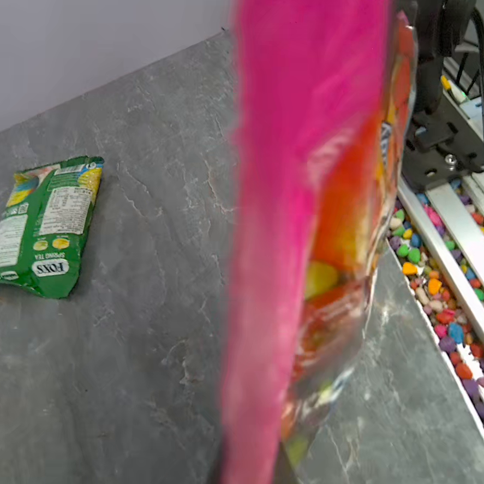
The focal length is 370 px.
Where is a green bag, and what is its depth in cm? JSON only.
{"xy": [39, 239], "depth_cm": 39.8}
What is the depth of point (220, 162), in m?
0.42
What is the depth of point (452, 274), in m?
0.29
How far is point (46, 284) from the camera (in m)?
0.39
